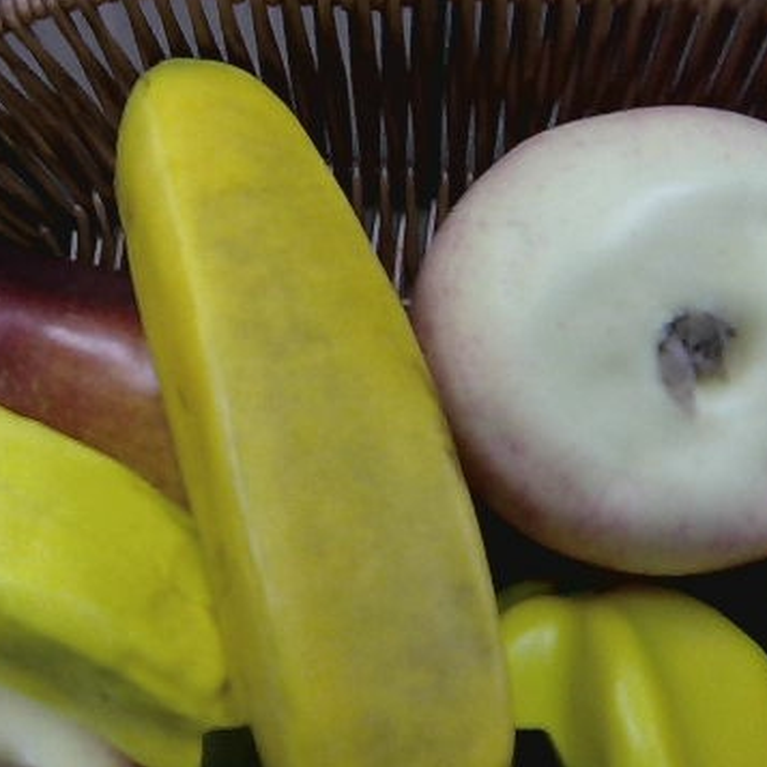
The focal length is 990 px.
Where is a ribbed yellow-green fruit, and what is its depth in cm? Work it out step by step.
Position in the image: (329, 499)
Endpoints: (178, 454), (432, 391)
Size in pixels = √((432 - 178)² + (454 - 391)²) = 262 px
Real size ≈ 3.9 cm
Depth = focal length × real size / size in pixels = 990 × 3.9 / 262 = 14.7 cm
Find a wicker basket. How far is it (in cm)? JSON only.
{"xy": [415, 69], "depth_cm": 20.1}
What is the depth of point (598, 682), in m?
0.144
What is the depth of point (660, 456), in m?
0.145
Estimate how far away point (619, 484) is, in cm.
14.7
